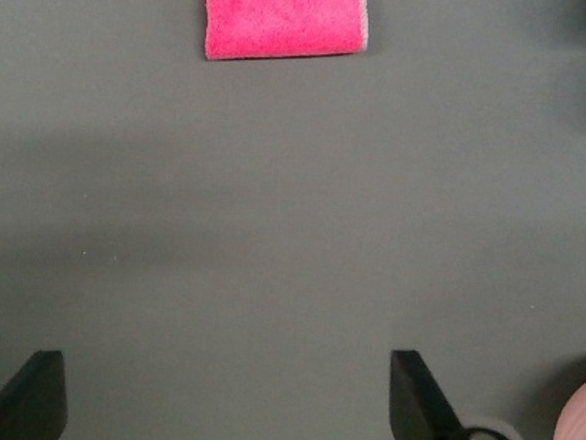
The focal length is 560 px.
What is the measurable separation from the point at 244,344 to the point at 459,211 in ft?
0.730

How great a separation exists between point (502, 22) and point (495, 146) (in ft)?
0.326

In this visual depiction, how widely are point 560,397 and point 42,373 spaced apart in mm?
543

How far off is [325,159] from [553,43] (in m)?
0.200

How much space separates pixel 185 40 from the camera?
0.412 metres

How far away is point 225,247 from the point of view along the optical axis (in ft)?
1.561

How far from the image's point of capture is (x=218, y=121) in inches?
17.19

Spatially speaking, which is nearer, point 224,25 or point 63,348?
point 224,25

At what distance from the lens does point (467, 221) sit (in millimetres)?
486

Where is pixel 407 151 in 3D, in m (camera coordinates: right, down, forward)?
(0.093, -0.057, 0.459)

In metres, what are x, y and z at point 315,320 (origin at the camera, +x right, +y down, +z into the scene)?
(0.019, 0.089, 0.508)

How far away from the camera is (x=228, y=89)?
42.8 cm

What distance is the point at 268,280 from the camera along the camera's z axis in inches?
19.30

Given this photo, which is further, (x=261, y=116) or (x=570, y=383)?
(x=570, y=383)

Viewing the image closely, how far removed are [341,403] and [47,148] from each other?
35.2 cm

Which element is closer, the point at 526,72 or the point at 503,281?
the point at 526,72

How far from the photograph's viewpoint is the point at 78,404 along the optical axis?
0.521m

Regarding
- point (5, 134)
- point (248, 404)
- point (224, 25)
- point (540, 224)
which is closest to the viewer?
point (224, 25)

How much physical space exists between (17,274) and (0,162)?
0.330 ft

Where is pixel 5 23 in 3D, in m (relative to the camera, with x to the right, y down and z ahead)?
(-0.219, -0.149, 0.395)

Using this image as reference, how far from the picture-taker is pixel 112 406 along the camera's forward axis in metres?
0.524

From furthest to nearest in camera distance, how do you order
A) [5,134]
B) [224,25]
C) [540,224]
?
[540,224] > [5,134] > [224,25]

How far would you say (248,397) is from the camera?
53.1cm
